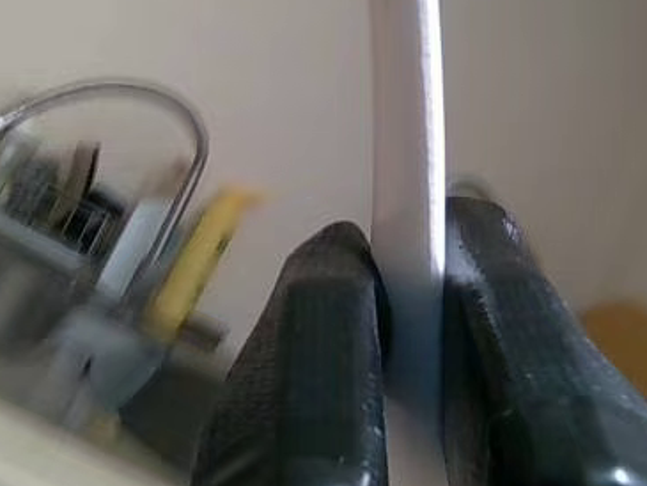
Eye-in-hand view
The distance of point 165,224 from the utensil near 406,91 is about 80.4cm.
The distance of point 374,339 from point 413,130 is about 2.2cm.
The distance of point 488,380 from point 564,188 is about 88.5cm.
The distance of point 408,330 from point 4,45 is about 92.5cm.
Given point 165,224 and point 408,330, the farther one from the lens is point 165,224.
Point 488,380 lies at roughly 6.2cm from the camera.
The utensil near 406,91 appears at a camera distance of 7.5cm.
